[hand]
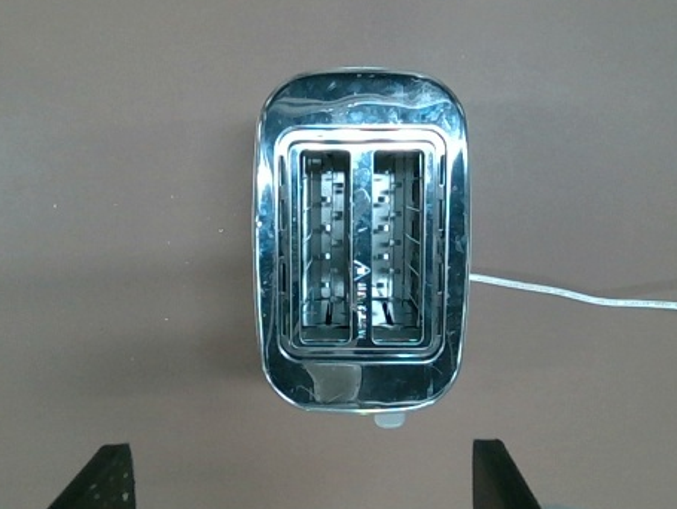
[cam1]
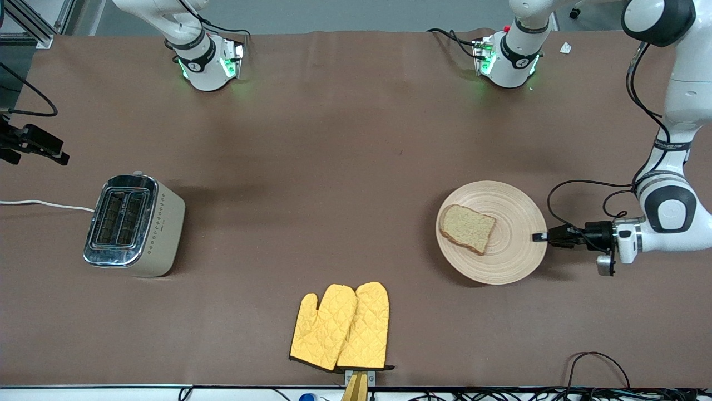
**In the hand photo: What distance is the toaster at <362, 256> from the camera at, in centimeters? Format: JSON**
{"answer_cm": 41.0}

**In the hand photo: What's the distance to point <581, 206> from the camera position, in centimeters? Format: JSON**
{"answer_cm": 57.8}

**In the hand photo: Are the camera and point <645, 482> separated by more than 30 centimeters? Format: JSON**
{"answer": true}

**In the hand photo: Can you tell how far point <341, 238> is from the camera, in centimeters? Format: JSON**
{"answer_cm": 45.0}

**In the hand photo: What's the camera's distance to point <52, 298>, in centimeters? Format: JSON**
{"answer_cm": 59.9}

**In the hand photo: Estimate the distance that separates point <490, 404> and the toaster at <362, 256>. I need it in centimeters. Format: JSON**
{"answer_cm": 28.7}

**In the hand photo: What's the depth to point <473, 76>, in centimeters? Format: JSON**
{"answer_cm": 56.6}

